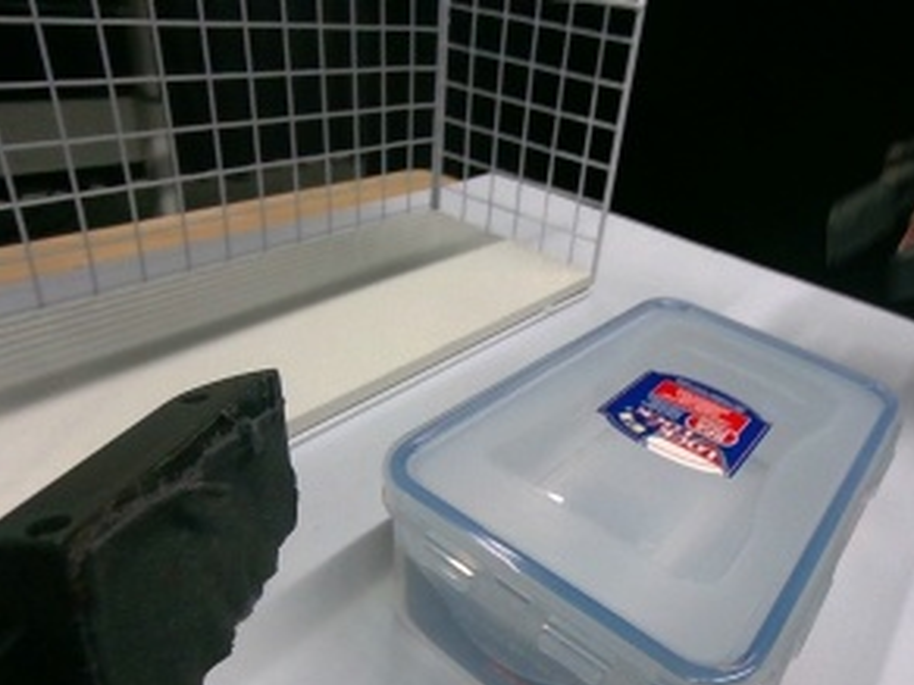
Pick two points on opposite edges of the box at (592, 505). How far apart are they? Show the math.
Actual span: about 13.0 cm
Edge pixels: (422, 425), (819, 611)
Span in the image = sqrt((819 - 422)^2 + (611 - 425)^2) = 438 px
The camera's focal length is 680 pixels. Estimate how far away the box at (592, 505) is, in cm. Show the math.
Distance = focal length * actual span / span in the image = 680 * 13.0 / 438 = 20.2 cm
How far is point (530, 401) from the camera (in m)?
0.237
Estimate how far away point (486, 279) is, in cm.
44.9
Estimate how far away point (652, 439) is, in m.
0.226
